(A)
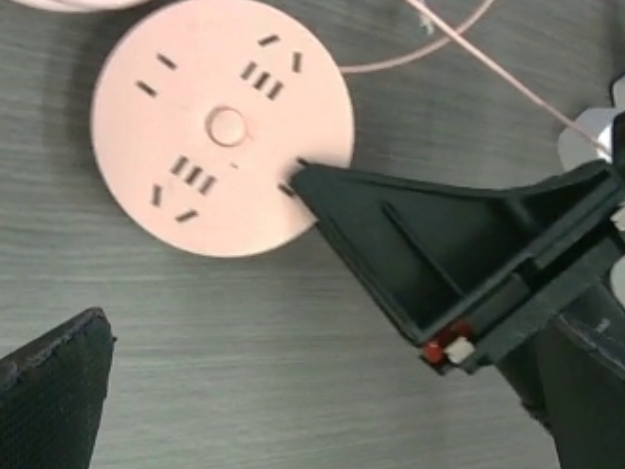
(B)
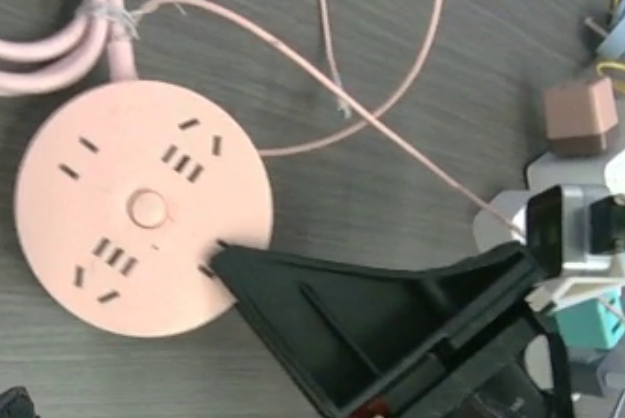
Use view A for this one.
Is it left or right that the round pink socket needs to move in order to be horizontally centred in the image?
right

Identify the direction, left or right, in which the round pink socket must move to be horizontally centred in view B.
right

